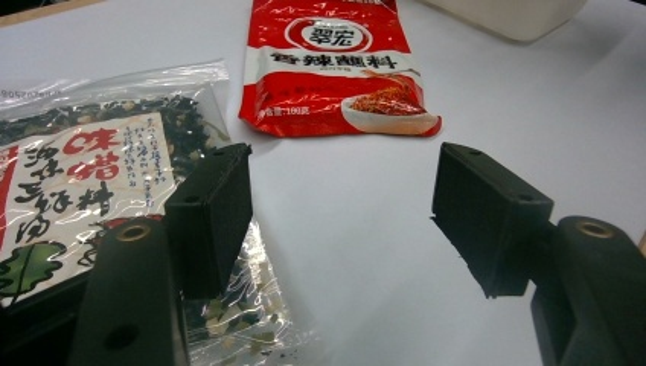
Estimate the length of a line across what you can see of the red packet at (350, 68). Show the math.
Real span ≈ 14.9 cm
Opposite edges: (246, 68), (413, 68)
Span in the image = 413 - 246 = 167 px
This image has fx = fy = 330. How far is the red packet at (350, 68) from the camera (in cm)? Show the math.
Depth = focal length · real span / span in the image = 330 · 14.9 / 167 = 29.4 cm
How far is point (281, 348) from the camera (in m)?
0.14
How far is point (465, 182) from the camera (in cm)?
9.4
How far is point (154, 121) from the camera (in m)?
0.22
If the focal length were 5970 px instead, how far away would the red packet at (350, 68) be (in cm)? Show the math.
Depth = focal length · real span / span in the image = 5970 · 14.9 / 167 = 532.7 cm
